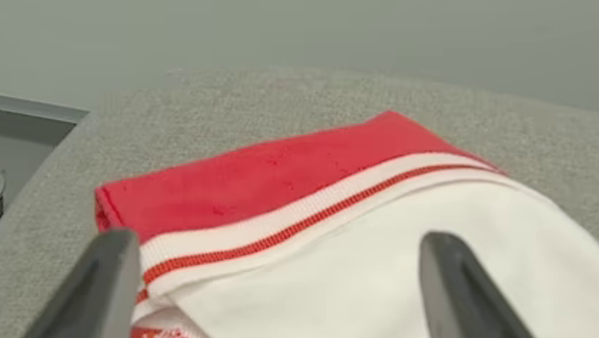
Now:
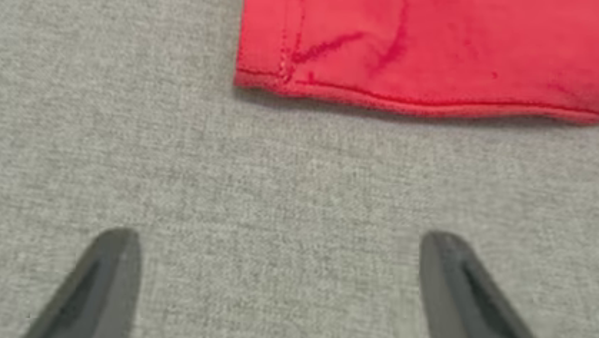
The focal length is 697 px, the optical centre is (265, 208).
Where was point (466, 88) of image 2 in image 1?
out of view
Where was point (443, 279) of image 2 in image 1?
on the gripper
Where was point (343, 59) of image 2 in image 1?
out of view
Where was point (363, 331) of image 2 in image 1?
out of view
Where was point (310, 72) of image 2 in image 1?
out of view
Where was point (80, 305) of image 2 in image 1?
on the gripper
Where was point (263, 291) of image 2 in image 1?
out of view
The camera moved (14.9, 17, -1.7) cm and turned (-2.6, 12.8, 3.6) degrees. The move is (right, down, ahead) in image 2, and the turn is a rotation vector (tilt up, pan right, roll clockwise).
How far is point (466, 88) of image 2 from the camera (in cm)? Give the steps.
Match in image 1: out of view, so can't triangulate
Depth by eye ≈ 19.0 cm
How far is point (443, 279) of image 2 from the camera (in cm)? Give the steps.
Match in image 1: it moves with the camera, so can't triangulate
Depth by eye ≈ 9.4 cm
